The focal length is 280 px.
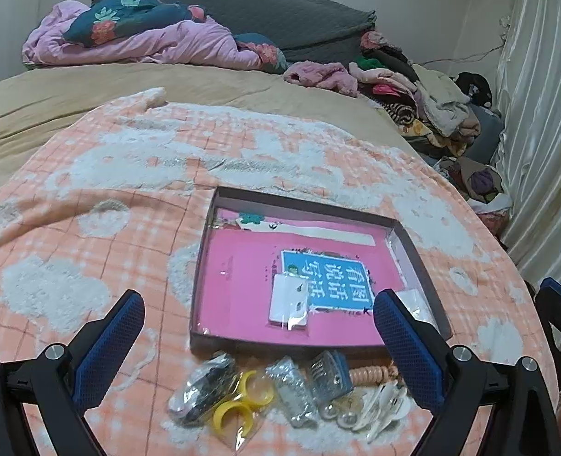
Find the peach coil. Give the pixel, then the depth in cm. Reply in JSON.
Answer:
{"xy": [368, 372], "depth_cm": 25.7}

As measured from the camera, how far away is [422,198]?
643mm

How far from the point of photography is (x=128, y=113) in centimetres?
57.6

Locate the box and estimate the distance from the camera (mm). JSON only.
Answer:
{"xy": [304, 204], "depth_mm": 422}

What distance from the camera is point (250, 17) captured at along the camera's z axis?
1559 millimetres

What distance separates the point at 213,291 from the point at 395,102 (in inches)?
65.89

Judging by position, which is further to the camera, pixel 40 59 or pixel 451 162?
pixel 451 162

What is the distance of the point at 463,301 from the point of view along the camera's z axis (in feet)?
1.26

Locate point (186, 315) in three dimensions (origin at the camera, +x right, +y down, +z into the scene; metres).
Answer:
(-0.095, 0.090, 0.269)

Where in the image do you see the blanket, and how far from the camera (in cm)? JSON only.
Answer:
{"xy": [51, 245], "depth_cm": 26.7}

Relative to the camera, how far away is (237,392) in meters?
0.21

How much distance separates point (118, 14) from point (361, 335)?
1568mm

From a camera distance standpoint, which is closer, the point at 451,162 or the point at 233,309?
the point at 233,309

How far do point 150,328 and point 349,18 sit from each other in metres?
2.24

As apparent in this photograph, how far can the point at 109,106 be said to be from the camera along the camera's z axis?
587 mm

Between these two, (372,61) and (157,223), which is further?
(372,61)

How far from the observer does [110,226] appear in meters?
0.32

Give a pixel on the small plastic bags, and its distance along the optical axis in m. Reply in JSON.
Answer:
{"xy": [290, 388], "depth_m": 0.226}

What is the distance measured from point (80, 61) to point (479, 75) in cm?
265.5

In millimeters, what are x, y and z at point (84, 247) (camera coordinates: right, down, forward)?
(-238, 27, 284)

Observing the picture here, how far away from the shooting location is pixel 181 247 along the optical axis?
1.090 feet
